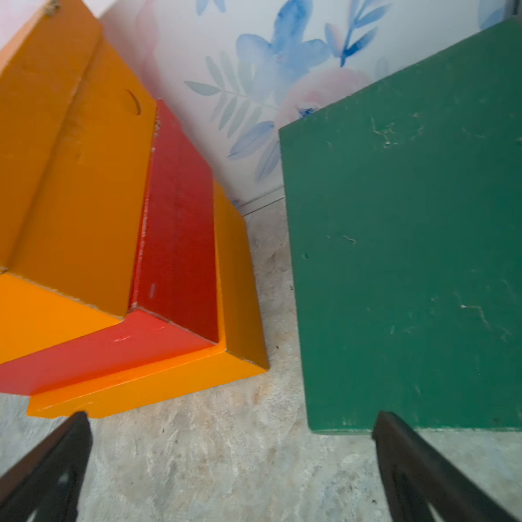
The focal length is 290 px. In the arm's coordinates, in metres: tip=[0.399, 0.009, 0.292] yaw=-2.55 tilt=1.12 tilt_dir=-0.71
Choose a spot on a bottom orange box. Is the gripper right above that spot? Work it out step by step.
Bottom orange box: pixel (152, 383)
Spot straight below the gripper: (349, 451)
Offset right in the picture ~ -0.233 m
Offset up in the picture ~ 0.073 m
Picture right, in the arm's axes = (cos(yaw), sin(yaw)) = (cos(-2.55), sin(-2.55)) = (-0.830, -0.558)
Picture up, in the arm's axes = (-sin(yaw), cos(yaw)) = (0.558, -0.830)
Move = offset right * picture right + offset up * picture up = -0.233 * (-0.830, -0.558) + 0.073 * (0.558, -0.830) = (0.234, 0.069) m
Target = tip + move = (0.399, 0.009) + (0.234, 0.069) = (0.633, 0.078) m
Distance to move = sqrt(0.234**2 + 0.069**2) = 0.244 m
Lined up (within 0.02 m)? 0.244 >= 0.02, so no
